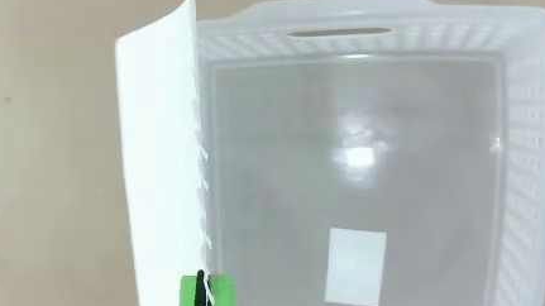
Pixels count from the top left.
**Let me know whether the small white slip exceeds 0.02 meters in width. True or false?**
True.

**So how far away from us is the basket in this picture? Reply in plain English.**
That's 0.190 meters.

**Find the distance between the small white slip and the camera. Reply in plain English.**
0.281 meters from the camera.

